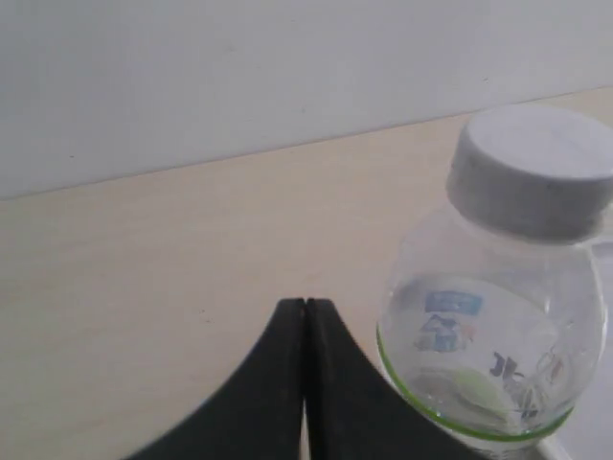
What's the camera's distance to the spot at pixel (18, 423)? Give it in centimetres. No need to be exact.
Roughly 29 centimetres

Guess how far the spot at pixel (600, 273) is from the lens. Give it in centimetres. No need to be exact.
Roughly 39 centimetres

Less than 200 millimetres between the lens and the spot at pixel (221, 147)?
No

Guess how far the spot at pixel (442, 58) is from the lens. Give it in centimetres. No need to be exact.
Roughly 55 centimetres

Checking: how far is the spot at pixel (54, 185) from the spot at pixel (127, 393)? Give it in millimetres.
Roughly 270 millimetres

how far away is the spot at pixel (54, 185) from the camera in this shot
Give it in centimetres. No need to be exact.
Roughly 49 centimetres

